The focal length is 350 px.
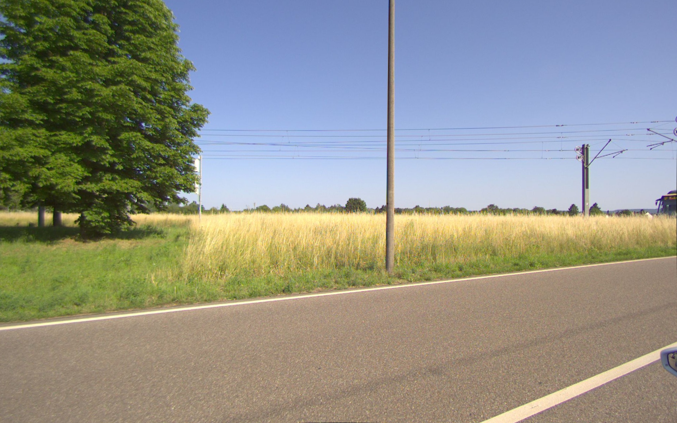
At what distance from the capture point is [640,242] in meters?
14.8

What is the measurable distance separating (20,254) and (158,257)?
135 inches

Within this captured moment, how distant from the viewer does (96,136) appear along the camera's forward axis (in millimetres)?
10407

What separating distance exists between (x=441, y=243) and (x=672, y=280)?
17.0 feet

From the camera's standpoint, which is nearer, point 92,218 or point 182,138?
point 92,218

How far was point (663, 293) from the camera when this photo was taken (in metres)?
6.34

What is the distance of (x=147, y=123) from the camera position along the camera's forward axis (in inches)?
474

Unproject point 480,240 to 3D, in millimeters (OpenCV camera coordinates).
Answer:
(4753, 856, 11834)

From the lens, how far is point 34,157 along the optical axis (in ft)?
35.5

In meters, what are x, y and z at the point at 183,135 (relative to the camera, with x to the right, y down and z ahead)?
(-6.11, -2.93, 13.43)

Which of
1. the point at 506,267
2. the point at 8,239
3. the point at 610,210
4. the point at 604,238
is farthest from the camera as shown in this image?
the point at 610,210

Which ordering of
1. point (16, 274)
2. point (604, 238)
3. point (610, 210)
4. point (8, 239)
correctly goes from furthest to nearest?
point (610, 210), point (604, 238), point (8, 239), point (16, 274)

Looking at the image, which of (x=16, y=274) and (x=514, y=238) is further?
(x=514, y=238)

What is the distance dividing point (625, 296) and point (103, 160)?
13.7 m

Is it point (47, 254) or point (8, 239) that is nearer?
point (47, 254)

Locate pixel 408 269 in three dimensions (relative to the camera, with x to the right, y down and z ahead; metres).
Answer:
(1.69, 1.33, 8.72)

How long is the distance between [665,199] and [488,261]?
29405 mm

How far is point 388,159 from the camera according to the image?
843cm

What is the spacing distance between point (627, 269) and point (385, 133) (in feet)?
23.3

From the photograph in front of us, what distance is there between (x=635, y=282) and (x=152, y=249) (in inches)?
451

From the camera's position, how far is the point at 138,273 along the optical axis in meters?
7.41

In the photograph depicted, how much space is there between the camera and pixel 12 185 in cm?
973

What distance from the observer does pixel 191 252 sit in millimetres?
8673
